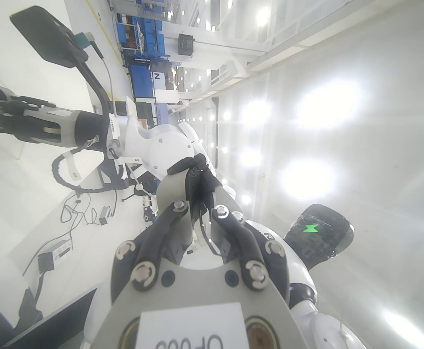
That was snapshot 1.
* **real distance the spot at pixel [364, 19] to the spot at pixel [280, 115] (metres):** 1.52
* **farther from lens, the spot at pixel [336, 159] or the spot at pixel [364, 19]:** spot at pixel [336, 159]
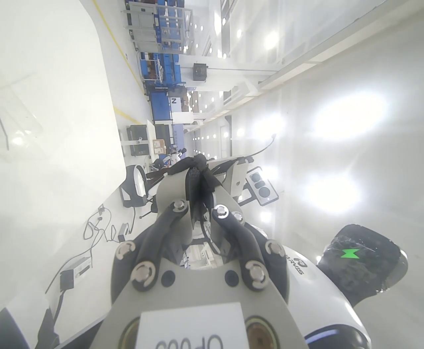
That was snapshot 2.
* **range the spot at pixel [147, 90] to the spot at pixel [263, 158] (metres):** 4.54
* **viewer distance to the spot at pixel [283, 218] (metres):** 4.21
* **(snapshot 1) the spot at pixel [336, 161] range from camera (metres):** 2.34
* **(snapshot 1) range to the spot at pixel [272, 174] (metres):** 3.58
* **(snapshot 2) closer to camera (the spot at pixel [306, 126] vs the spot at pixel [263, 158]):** spot at pixel [306, 126]
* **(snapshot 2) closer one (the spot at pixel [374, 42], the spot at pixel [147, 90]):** spot at pixel [374, 42]
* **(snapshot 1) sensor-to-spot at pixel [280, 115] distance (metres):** 3.07
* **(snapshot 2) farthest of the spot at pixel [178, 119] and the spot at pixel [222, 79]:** spot at pixel [178, 119]
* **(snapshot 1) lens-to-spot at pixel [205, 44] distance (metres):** 3.68
